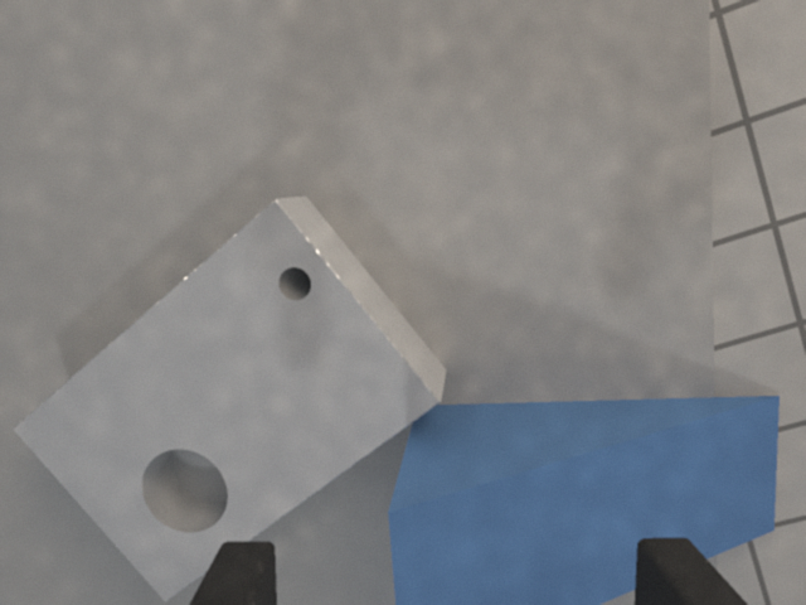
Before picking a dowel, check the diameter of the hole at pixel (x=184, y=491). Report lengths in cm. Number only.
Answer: 3
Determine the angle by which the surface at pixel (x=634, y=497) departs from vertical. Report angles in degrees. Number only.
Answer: 59
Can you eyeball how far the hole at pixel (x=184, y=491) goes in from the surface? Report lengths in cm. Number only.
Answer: 2
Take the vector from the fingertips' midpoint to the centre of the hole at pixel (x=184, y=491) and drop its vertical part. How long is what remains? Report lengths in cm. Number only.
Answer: 9
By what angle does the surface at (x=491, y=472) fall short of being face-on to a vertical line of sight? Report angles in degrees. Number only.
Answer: 90
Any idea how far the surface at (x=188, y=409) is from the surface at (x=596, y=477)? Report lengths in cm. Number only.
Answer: 13
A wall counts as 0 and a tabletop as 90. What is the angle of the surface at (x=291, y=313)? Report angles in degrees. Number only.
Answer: 90
